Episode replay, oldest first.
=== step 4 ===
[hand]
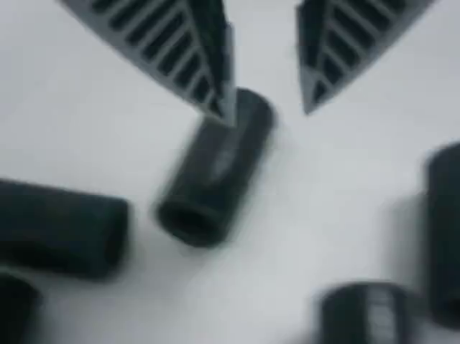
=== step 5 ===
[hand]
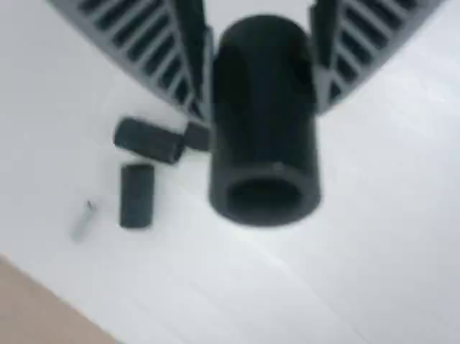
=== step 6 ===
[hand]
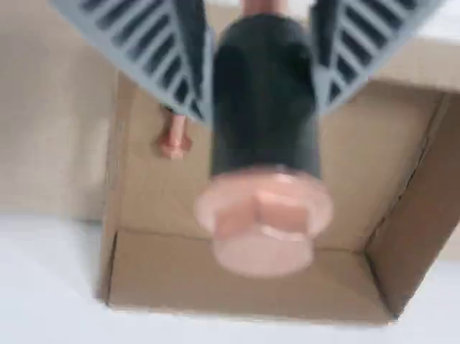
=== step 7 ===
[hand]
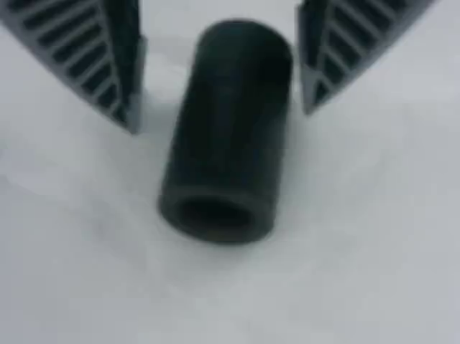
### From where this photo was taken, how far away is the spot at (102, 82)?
Maybe 9.2 cm.

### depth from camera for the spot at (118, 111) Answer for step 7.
The camera is 10.0 cm from the spot at (118, 111).

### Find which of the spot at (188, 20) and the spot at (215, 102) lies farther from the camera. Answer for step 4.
I'd go with the spot at (215, 102).

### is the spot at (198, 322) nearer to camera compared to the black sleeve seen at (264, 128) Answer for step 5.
No

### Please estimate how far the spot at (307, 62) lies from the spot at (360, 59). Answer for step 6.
I get 1.9 cm.

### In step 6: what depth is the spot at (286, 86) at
Maybe 10.5 cm.

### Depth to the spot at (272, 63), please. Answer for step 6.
The spot at (272, 63) sits about 10.8 cm away.

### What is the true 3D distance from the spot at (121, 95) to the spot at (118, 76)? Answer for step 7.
Looks like 0.6 cm.

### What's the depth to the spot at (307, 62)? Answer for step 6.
Approximately 11.3 cm.

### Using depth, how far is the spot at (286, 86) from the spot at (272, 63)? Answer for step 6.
I'd say 1.0 cm.

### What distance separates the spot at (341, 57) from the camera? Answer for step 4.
Roughly 7.6 cm.

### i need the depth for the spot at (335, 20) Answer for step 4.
About 6.8 cm.

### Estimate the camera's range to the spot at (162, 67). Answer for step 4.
That's 8.4 cm.

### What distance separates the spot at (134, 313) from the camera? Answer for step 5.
27.9 cm or so.

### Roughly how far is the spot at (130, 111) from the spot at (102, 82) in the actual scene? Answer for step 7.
approx 1.3 cm

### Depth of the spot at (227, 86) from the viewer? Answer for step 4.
Around 10.2 cm.

